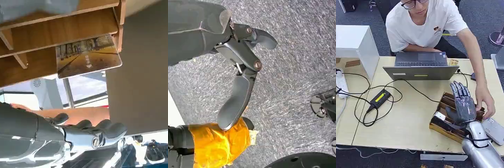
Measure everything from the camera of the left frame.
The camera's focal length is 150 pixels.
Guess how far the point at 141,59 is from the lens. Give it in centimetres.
26.8 centimetres
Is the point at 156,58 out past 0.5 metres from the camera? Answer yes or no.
no
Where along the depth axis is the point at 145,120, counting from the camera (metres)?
0.219 metres
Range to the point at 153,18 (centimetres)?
29.3 centimetres
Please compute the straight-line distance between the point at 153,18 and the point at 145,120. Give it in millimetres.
201 millimetres
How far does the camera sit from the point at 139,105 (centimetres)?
23.4 centimetres
